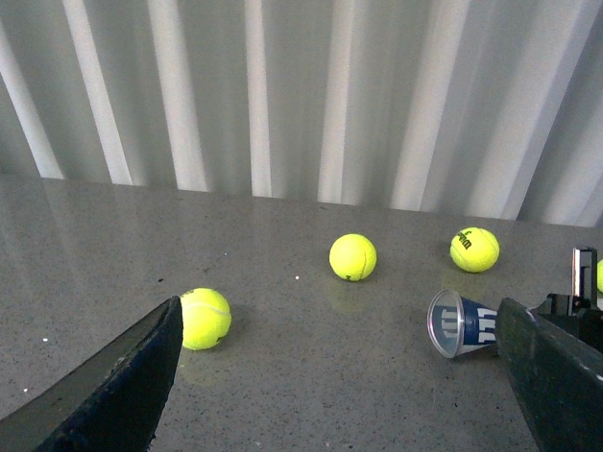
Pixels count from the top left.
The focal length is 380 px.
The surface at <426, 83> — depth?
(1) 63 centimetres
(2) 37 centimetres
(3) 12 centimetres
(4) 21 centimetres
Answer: (1) 63 centimetres
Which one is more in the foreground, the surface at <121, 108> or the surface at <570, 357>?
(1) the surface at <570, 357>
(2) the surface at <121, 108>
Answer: (1) the surface at <570, 357>
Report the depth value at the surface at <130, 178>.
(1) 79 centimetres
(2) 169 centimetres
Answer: (1) 79 centimetres
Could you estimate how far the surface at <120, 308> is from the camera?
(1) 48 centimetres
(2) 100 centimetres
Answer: (1) 48 centimetres
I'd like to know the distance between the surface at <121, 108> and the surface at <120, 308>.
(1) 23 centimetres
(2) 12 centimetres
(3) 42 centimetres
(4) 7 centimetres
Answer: (3) 42 centimetres
